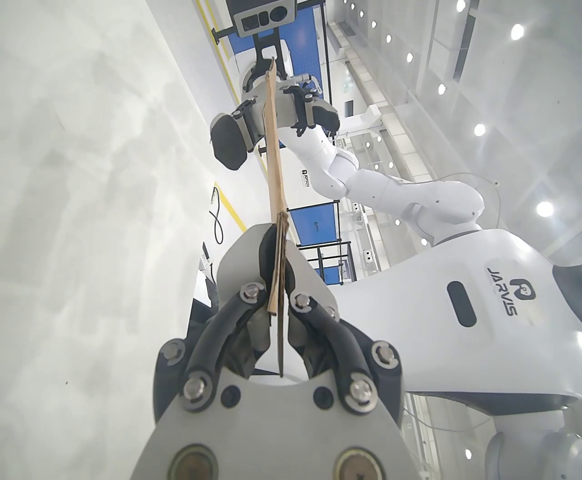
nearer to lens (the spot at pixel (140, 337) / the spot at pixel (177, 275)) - the spot at pixel (140, 337)
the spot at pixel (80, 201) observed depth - 0.227 m
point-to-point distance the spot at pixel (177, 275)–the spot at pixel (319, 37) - 3.117 m
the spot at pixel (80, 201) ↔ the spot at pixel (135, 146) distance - 0.133 m
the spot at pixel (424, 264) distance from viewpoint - 0.384 m
